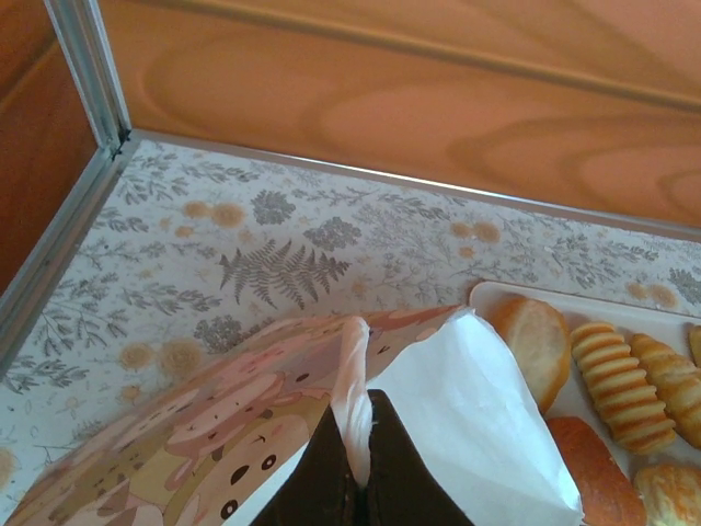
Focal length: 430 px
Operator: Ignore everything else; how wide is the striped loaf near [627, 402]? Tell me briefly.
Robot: Around 0.065 m, I'd say.
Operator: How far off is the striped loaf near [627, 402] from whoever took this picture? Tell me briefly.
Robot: Looks like 0.442 m.
